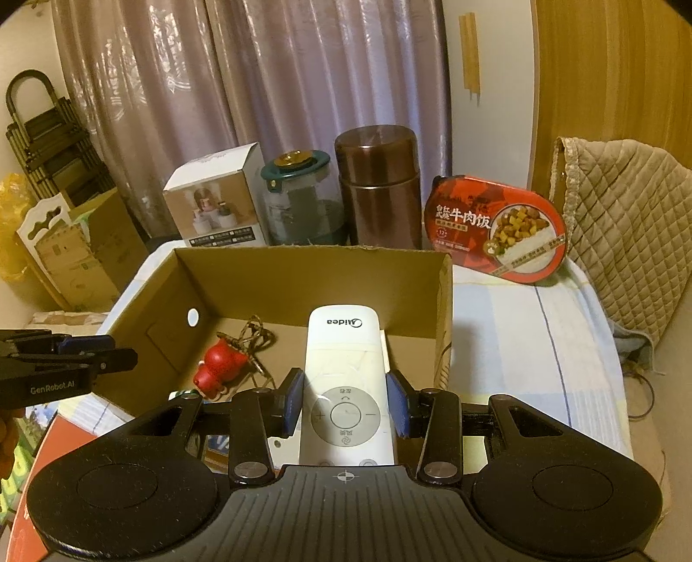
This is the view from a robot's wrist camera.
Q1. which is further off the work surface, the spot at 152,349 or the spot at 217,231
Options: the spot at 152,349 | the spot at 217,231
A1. the spot at 217,231

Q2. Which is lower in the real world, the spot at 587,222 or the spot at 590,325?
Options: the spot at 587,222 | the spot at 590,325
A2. the spot at 590,325

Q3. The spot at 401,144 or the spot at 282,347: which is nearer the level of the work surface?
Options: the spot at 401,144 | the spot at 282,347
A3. the spot at 282,347

